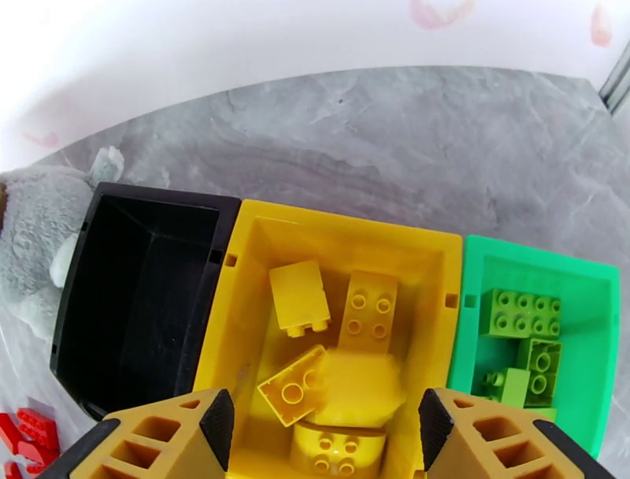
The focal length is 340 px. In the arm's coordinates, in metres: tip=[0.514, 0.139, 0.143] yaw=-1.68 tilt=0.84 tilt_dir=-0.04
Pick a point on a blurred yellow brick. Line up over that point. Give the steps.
Blurred yellow brick: pixel (357, 386)
Spot straight below the gripper: (341, 385)
Gap right in the image ≈ 0.009 m
Gap up in the image ≈ 0.000 m
Image right, in the arm's axes = (cos(yaw), sin(yaw)) = (cos(-1.68), sin(-1.68)) = (-0.109, -0.994)
Image up, in the arm's axes = (-sin(yaw), cos(yaw)) = (0.994, -0.109)
Move = gap right × image right + gap up × image up = 0.009 × (-0.109, -0.994) + 0.000 × (0.994, -0.109) = (-0.001, -0.009) m
Target = tip + move = (0.514, 0.139) + (-0.001, -0.009) = (0.513, 0.130) m
Length of the move = √((-0.001)² + (-0.009)²) = 0.009 m
Lined up before the move (within 0.02 m)? 0.009 < 0.02, so yes
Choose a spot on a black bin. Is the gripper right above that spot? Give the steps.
Black bin: pixel (157, 203)
Spot straight below the gripper: (341, 385)
Gap right in the image ≈ -0.109 m
Gap up in the image ≈ 0.103 m
Image right, in the arm's axes = (cos(yaw), sin(yaw)) = (cos(-1.68), sin(-1.68)) = (-0.109, -0.994)
Image up, in the arm's axes = (-sin(yaw), cos(yaw)) = (0.994, -0.109)
Move = gap right × image right + gap up × image up = -0.109 × (-0.109, -0.994) + 0.103 × (0.994, -0.109) = (0.114, 0.097) m
Target = tip + move = (0.514, 0.139) + (0.114, 0.097) = (0.628, 0.236) m
Length of the move = √(0.114² + 0.097²) = 0.150 m
Lined up (within 0.02 m)? 0.150 ≥ 0.02, so no
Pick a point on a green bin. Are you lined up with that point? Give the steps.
Green bin: pixel (543, 253)
Spot straight below the gripper: (341, 385)
Gap right in the image ≈ 0.115 m
Gap up in the image ≈ 0.061 m
Image right, in the arm's axes = (cos(yaw), sin(yaw)) = (cos(-1.68), sin(-1.68)) = (-0.109, -0.994)
Image up, in the arm's axes = (-sin(yaw), cos(yaw)) = (0.994, -0.109)
Move = gap right × image right + gap up × image up = 0.115 × (-0.109, -0.994) + 0.061 × (0.994, -0.109) = (0.048, -0.121) m
Target = tip + move = (0.514, 0.139) + (0.048, -0.121) = (0.562, 0.018) m
Length of the move = √(0.048² + (-0.121)²) = 0.130 m
Lined up (within 0.02 m)? 0.130 ≥ 0.02, so no
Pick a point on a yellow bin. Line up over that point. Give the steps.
Yellow bin: pixel (346, 224)
Spot straight below the gripper: (341, 385)
Gap right in the image ≈ 0.005 m
Gap up in the image ≈ 0.082 m
Image right, in the arm's axes = (cos(yaw), sin(yaw)) = (cos(-1.68), sin(-1.68)) = (-0.109, -0.994)
Image up, in the arm's axes = (-sin(yaw), cos(yaw)) = (0.994, -0.109)
Move = gap right × image right + gap up × image up = 0.005 × (-0.109, -0.994) + 0.082 × (0.994, -0.109) = (0.081, -0.014) m
Target = tip + move = (0.514, 0.139) + (0.081, -0.014) = (0.595, 0.125) m
Length of the move = √(0.081² + (-0.014)²) = 0.082 m
Lined up before the move (within 0.02 m)? 0.082 ≥ 0.02, so no
